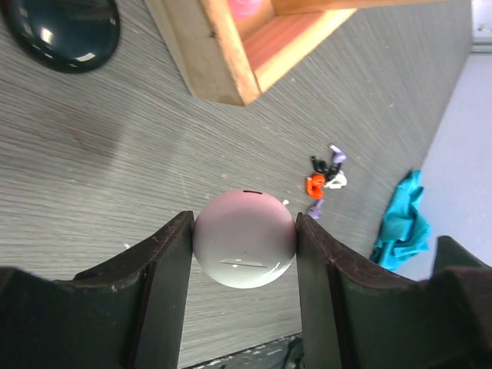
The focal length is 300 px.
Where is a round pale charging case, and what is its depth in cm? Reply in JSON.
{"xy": [244, 230], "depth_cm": 13.5}
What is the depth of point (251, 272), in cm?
13.6
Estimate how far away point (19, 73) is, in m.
0.14
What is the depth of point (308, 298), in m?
0.11
